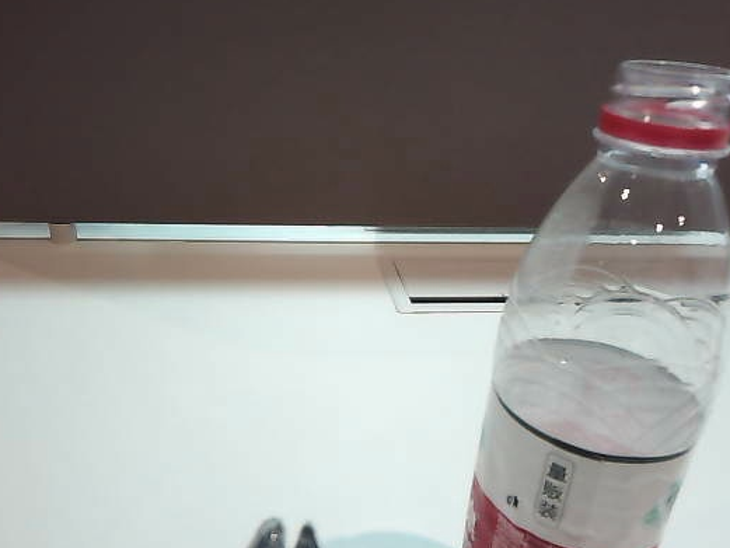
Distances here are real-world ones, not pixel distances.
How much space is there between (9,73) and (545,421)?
558 millimetres

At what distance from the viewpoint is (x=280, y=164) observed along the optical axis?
61.3 cm

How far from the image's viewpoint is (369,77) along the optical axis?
583mm

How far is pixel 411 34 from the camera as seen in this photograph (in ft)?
1.87

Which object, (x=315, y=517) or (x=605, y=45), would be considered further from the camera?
(x=605, y=45)

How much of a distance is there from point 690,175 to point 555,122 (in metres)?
0.48

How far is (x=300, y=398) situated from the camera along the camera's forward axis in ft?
1.34

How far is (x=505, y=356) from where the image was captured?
0.20m

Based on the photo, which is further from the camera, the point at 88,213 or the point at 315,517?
the point at 88,213

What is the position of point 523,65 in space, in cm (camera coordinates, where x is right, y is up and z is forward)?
(14.4, 19.0, 59.3)

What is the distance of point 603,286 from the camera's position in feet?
0.57

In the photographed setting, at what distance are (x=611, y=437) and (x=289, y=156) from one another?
48.2cm

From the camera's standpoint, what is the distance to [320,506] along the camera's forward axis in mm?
326

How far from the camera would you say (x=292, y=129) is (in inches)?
23.56

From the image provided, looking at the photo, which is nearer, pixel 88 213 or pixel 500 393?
pixel 500 393

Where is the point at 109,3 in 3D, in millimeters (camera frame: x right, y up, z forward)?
(-213, 225, 536)

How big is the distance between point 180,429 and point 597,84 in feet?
1.59
